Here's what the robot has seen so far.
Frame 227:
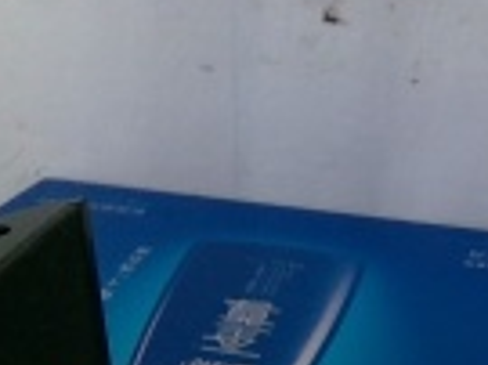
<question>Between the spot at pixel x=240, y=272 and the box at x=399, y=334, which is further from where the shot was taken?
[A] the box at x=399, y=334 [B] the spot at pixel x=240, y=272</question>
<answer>B</answer>
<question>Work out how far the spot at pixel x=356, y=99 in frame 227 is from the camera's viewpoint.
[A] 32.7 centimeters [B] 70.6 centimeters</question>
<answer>A</answer>
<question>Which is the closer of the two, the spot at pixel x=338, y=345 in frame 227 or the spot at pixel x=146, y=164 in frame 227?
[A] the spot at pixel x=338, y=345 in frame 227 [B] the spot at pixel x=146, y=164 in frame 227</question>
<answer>A</answer>
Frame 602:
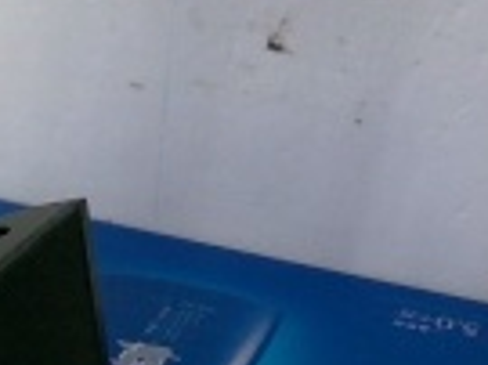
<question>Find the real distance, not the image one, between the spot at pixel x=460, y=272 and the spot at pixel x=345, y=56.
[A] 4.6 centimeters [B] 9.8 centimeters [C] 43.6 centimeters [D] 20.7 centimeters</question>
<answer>B</answer>
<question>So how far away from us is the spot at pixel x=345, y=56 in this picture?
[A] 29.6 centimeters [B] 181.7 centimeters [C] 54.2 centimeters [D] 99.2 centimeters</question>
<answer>A</answer>
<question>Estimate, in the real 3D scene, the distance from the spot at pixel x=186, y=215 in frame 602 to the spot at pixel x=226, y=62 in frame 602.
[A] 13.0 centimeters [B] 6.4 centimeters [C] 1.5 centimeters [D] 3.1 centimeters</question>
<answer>B</answer>
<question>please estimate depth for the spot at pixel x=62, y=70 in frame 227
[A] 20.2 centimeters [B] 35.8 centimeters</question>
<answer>B</answer>
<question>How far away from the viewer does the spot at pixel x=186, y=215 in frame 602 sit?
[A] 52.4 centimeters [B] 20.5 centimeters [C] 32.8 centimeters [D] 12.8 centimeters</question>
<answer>C</answer>
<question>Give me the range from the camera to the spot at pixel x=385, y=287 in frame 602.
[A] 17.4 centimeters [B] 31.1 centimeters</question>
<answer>B</answer>
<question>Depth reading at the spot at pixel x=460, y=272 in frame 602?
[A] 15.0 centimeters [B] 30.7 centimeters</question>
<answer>B</answer>
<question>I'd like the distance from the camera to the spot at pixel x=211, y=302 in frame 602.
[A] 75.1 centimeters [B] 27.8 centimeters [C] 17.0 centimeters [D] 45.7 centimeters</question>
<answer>B</answer>
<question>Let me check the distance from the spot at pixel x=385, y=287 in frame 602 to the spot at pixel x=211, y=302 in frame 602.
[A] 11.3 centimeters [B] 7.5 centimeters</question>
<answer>B</answer>
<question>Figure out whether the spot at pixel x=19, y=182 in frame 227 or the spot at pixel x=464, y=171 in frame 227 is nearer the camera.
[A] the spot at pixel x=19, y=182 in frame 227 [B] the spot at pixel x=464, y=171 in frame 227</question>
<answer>B</answer>
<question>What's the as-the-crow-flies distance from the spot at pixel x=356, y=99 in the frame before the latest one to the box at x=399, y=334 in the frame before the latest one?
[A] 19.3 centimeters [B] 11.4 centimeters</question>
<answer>B</answer>
